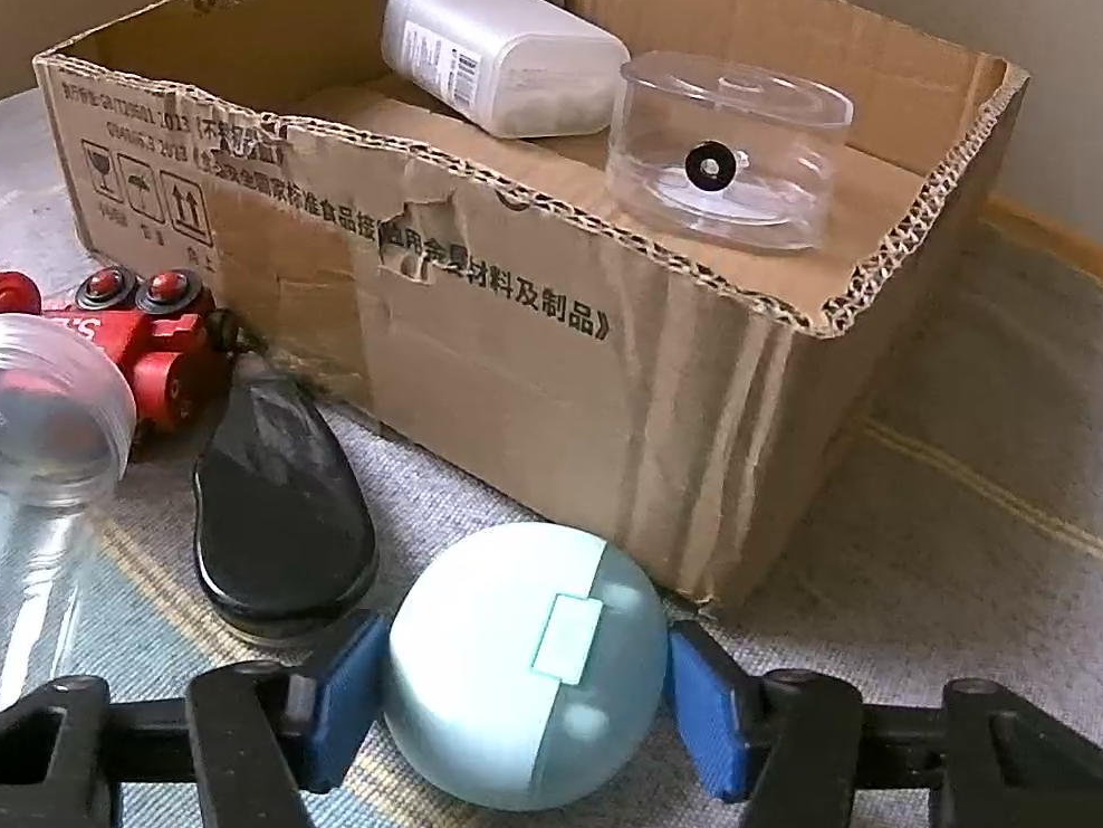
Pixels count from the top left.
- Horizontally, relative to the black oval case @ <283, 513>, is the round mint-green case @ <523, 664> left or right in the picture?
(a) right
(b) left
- (a)
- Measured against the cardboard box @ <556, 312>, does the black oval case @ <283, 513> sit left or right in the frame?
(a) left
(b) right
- (a)
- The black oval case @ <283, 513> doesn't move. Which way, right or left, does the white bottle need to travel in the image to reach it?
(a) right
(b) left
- (b)
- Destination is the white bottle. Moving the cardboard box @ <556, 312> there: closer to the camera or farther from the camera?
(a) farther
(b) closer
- (a)
